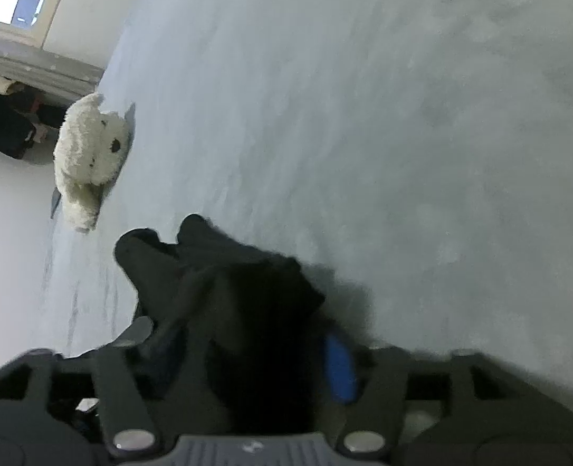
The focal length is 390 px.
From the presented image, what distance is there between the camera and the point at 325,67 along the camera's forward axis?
211 mm

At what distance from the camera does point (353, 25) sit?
199 mm

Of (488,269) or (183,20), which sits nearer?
(488,269)

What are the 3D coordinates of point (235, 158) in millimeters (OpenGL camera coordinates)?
(-35, 52, -271)

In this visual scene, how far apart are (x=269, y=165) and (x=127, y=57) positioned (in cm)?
88.8

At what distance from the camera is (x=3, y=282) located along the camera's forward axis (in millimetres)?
1674

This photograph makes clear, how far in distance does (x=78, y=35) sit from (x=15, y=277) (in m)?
1.570

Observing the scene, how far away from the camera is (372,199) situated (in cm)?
16.3

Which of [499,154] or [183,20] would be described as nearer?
[499,154]

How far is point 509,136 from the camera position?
116 mm

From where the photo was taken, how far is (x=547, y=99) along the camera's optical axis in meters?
0.106

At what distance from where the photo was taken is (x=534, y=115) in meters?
0.110

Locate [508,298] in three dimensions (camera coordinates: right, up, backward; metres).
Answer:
(0.069, -0.020, -0.107)

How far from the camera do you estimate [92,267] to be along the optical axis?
0.578 m

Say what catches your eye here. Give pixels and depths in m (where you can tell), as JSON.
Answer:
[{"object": "black garment", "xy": [226, 300]}, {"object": "white plush bear", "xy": [91, 160], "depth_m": 0.561}]

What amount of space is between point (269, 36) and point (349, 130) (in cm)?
14.6
